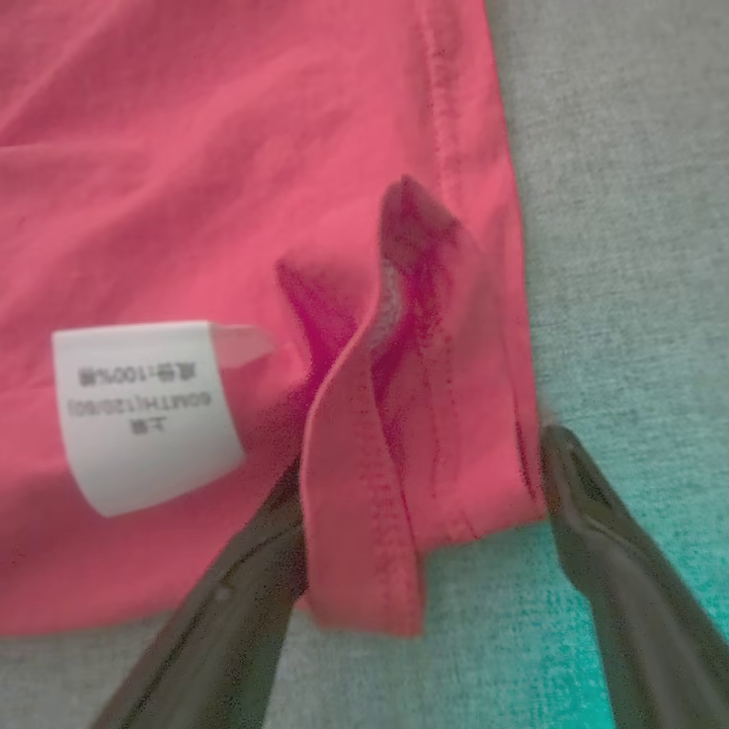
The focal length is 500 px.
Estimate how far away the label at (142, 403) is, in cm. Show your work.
Real size ≈ 3.0 cm
Opposite edges: (124, 326), (166, 500)
Size in pixels = sqrt((166 - 124)^2 + (500 - 326)^2) = 179 px
Distance = focal length * real size / size in pixels = 500 * 3.0 / 179 = 8.4 cm
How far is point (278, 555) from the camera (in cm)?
7.8
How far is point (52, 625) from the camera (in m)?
0.101
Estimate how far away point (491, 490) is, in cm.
9.1
